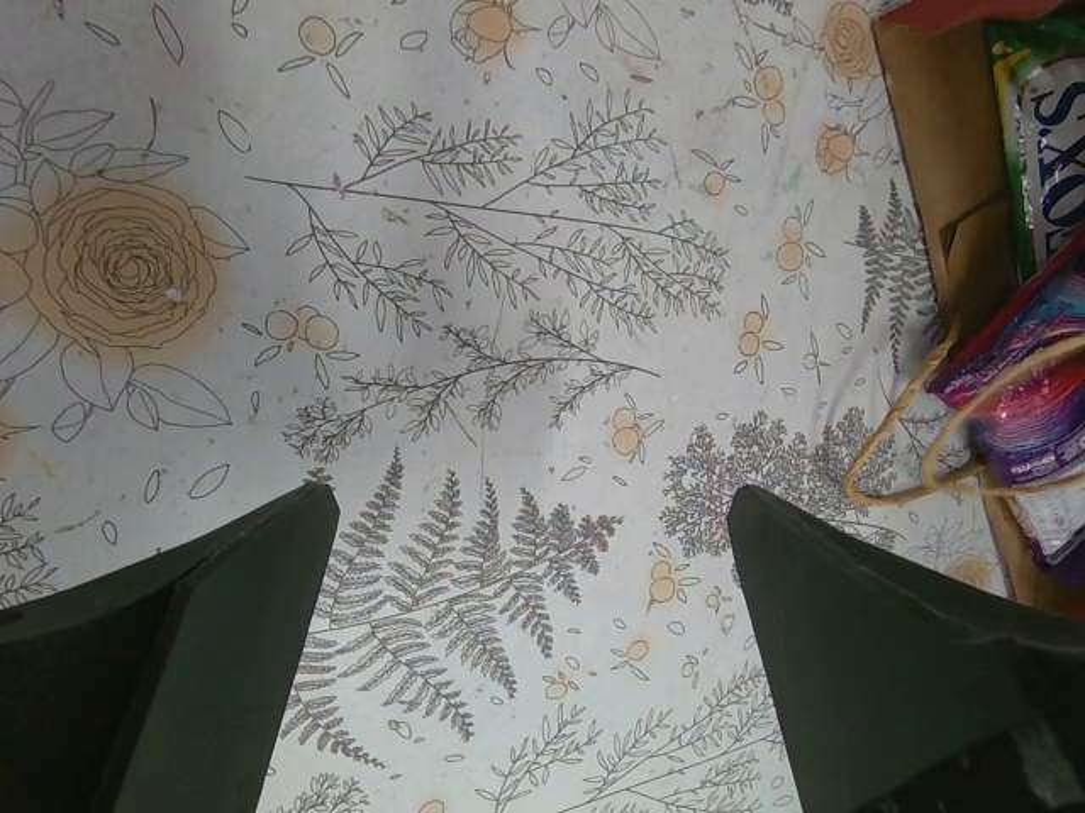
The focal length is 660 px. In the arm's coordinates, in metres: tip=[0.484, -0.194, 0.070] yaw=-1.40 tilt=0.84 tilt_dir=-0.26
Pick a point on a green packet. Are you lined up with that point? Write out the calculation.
Green packet: at (1053, 117)
Where the gripper would land if it went straight down: (450, 452)
Error right in the image ≈ 0.252 m
Error up in the image ≈ 0.125 m
Image right, in the arm's axes = (cos(yaw), sin(yaw)) = (cos(-1.40), sin(-1.40)) = (0.170, -0.985)
Image up, in the arm's axes = (-sin(yaw), cos(yaw)) = (0.985, 0.170)
Move = error right * image right + error up * image up = 0.252 * (0.170, -0.985) + 0.125 * (0.985, 0.170) = (0.166, -0.227) m
Target = tip + move = (0.484, -0.194) + (0.166, -0.227) = (0.650, -0.421) m
Distance to move = sqrt(0.166^2 + (-0.227)^2) = 0.281 m
Lined up (within 0.02 m)? 0.281 >= 0.02, so no
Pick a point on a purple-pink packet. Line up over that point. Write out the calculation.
Purple-pink packet: at (1034, 392)
Where the gripper would land if it went straight down: (450, 452)
Error right in the image ≈ 0.231 m
Error up in the image ≈ 0.013 m
Image right, in the arm's axes = (cos(yaw), sin(yaw)) = (cos(-1.40), sin(-1.40)) = (0.170, -0.985)
Image up, in the arm's axes = (-sin(yaw), cos(yaw)) = (0.985, 0.170)
Move = error right * image right + error up * image up = 0.231 * (0.170, -0.985) + 0.013 * (0.985, 0.170) = (0.052, -0.225) m
Target = tip + move = (0.484, -0.194) + (0.052, -0.225) = (0.536, -0.419) m
Distance to move = sqrt(0.052^2 + (-0.225)^2) = 0.231 m
Lined up before moving (within 0.02 m)? 0.231 >= 0.02, so no
